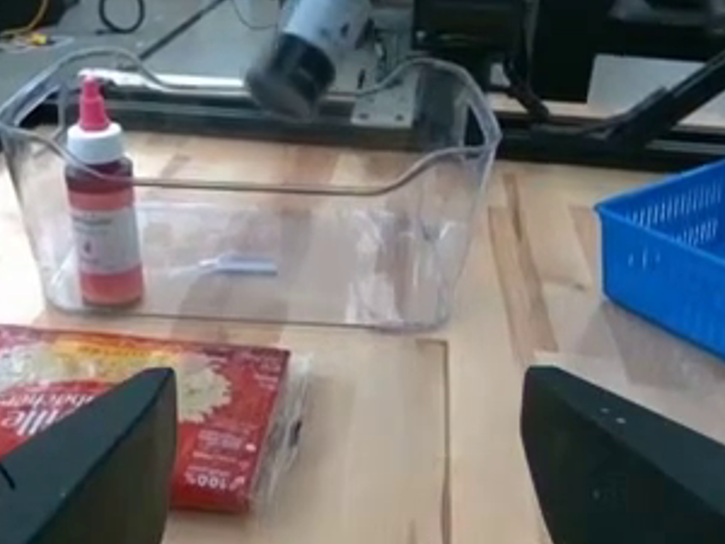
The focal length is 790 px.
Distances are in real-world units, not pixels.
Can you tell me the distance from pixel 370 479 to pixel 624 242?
0.670 ft

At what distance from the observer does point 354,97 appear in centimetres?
71.3

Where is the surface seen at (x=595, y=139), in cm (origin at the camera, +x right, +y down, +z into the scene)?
(18.6, -10.8, 65.2)

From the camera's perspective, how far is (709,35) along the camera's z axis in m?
0.932

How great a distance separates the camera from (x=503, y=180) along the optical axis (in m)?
0.619

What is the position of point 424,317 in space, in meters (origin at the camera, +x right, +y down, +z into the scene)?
(0.031, 0.024, 0.421)

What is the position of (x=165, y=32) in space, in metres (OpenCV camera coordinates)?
(-1.127, -1.364, 4.348)

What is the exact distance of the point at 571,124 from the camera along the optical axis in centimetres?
67.4

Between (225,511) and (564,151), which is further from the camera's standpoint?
(564,151)

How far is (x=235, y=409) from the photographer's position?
1.070ft

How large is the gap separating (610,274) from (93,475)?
1.370ft

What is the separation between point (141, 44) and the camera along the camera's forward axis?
4137 millimetres

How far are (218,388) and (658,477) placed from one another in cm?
27.7

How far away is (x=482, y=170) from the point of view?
1.180ft

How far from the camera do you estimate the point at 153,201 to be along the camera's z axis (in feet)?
1.233

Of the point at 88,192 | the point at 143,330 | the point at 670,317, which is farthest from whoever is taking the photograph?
the point at 670,317

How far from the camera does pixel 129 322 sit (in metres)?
0.408

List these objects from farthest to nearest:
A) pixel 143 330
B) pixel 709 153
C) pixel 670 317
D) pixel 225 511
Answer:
pixel 709 153
pixel 670 317
pixel 143 330
pixel 225 511

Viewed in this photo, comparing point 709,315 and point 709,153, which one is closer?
point 709,315

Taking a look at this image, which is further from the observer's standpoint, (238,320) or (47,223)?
(238,320)

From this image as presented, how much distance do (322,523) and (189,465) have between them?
2.19 inches

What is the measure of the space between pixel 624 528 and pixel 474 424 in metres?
0.281

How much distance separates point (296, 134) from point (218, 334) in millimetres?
301
